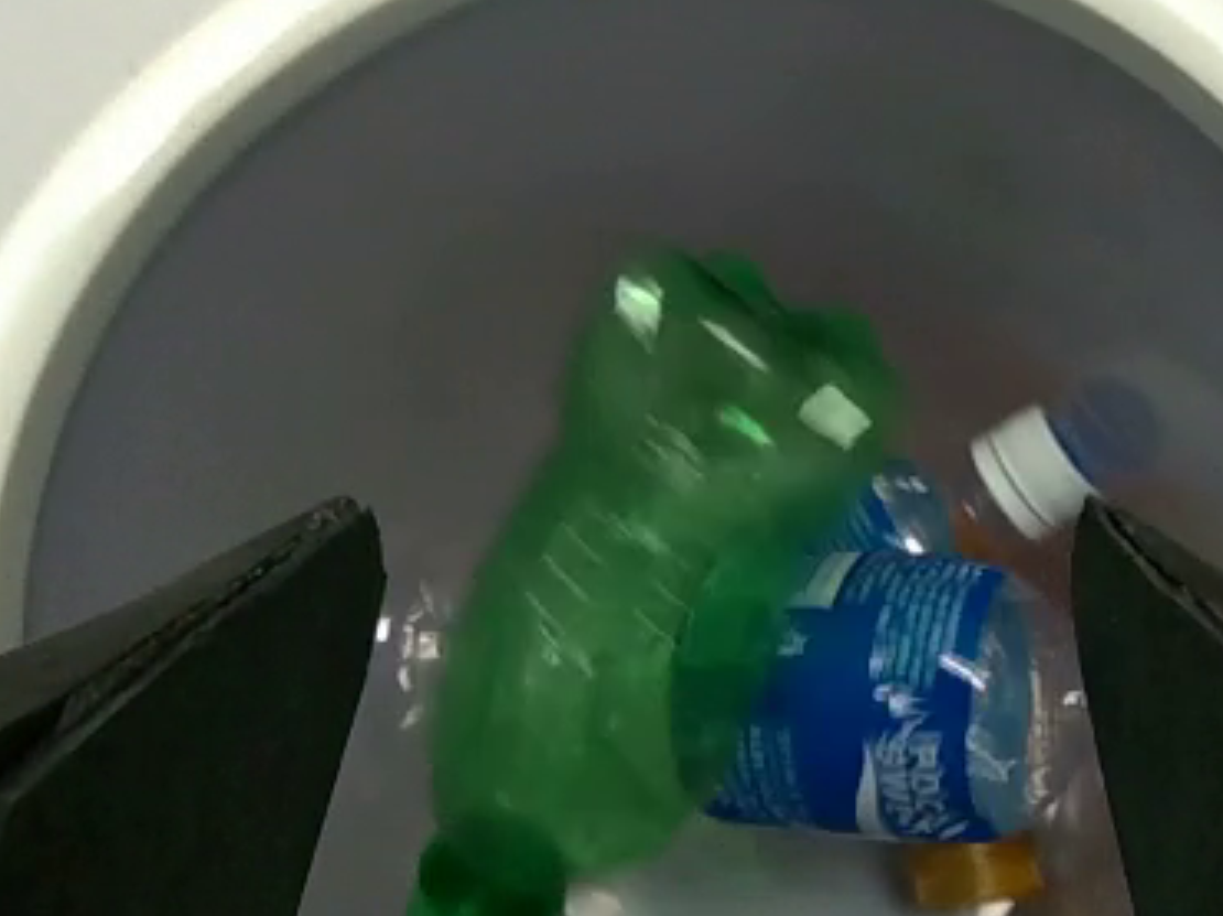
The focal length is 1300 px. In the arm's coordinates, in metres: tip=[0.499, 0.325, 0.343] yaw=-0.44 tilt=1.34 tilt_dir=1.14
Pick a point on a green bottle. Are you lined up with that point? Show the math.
Green bottle: pixel (613, 639)
Going straight down, the gripper lands at: (787, 753)
Gap right in the picture ≈ -0.032 m
Gap up in the picture ≈ 0.016 m
Picture right, in the arm's axes = (cos(yaw), sin(yaw)) = (cos(-0.44), sin(-0.44)) = (0.905, -0.426)
Picture up, in the arm's axes = (-sin(yaw), cos(yaw)) = (0.426, 0.905)
Move = gap right × picture right + gap up × picture up = -0.032 × (0.905, -0.426) + 0.016 × (0.426, 0.905) = (-0.022, 0.028) m
Target = tip + move = (0.499, 0.325) + (-0.022, 0.028) = (0.477, 0.353) m
Distance to move = √((-0.022)² + 0.028²) = 0.036 m
Lined up (within 0.02 m)? 0.036 ≥ 0.02, so no
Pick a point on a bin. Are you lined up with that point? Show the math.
Bin: pixel (897, 77)
Going straight down, the gripper lands at: (787, 753)
Gap right in the picture ≈ 0.026 m
Gap up in the picture ≈ 0.125 m
Picture right, in the arm's axes = (cos(yaw), sin(yaw)) = (cos(-0.44), sin(-0.44)) = (0.905, -0.426)
Picture up, in the arm's axes = (-sin(yaw), cos(yaw)) = (0.426, 0.905)
Move = gap right × picture right + gap up × picture up = 0.026 × (0.905, -0.426) + 0.125 × (0.426, 0.905) = (0.077, 0.102) m
Target = tip + move = (0.499, 0.325) + (0.077, 0.102) = (0.576, 0.427) m
Distance to move = √(0.077² + 0.102²) = 0.128 m
Lined up (within 0.02 m)? 0.128 ≥ 0.02, so no
